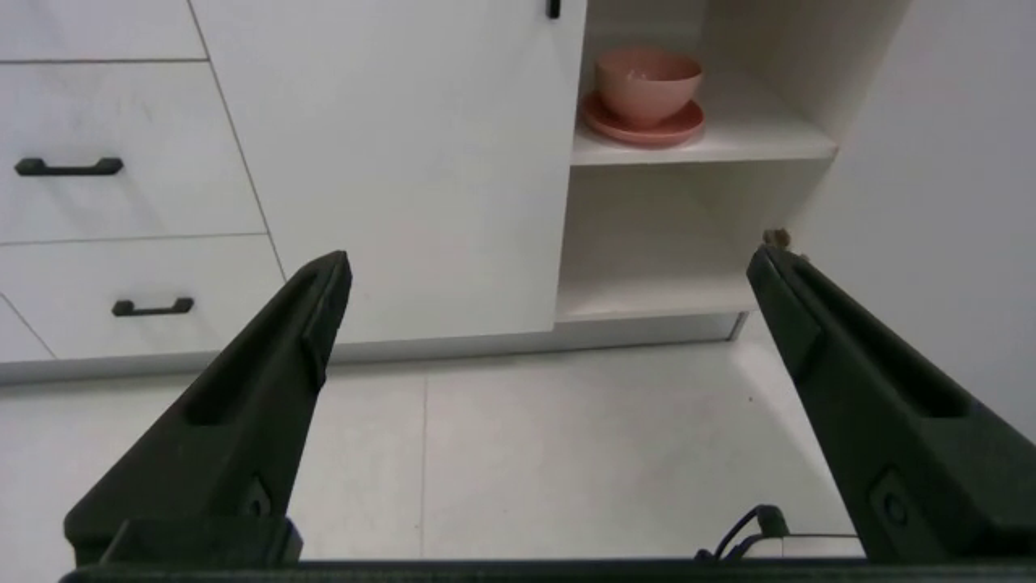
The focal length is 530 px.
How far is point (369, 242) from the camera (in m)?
0.69
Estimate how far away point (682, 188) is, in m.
1.08
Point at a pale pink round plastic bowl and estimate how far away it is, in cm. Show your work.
Pixel: (653, 83)
Endpoints: (598, 87), (696, 87)
Size in the image = 696 - 598 = 98 px
Physical size ≈ 12.6 cm
Depth = focal length × physical size / size in the image = 530 × 12.6 / 98 = 68.1 cm
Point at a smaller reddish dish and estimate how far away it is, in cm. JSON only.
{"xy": [682, 127], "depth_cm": 70.0}
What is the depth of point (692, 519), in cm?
74.1
